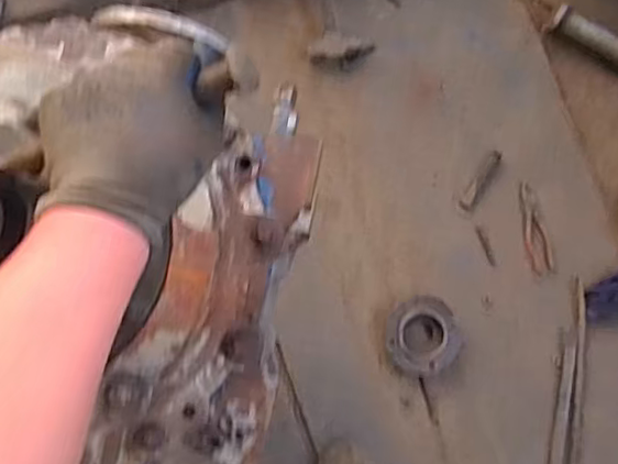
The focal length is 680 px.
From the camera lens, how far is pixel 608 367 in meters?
1.35

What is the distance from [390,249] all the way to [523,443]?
1.516 ft

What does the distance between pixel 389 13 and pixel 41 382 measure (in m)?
1.26

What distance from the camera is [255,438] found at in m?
0.72

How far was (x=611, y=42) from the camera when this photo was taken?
4.510 ft

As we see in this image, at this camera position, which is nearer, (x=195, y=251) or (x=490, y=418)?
(x=195, y=251)

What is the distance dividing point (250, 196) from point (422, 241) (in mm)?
721

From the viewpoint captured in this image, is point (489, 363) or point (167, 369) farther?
point (489, 363)

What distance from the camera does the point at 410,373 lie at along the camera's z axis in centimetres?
135.4

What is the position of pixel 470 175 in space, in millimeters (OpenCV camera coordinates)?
(340, -120, 1401)

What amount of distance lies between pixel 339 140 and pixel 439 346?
18.37 inches

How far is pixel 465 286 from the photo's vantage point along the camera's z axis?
1.39 metres

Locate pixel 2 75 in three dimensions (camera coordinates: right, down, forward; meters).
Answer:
(-0.246, -0.128, 0.561)

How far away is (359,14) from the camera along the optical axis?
1.44 metres

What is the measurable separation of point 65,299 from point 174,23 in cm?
56.3

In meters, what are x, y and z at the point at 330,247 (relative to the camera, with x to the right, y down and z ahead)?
(0.047, 0.030, 1.395)

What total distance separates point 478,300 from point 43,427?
115.0cm

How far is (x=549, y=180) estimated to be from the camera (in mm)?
1392

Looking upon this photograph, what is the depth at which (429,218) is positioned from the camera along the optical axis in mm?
1395

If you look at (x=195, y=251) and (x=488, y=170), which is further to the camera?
(x=488, y=170)

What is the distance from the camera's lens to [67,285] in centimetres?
37.4
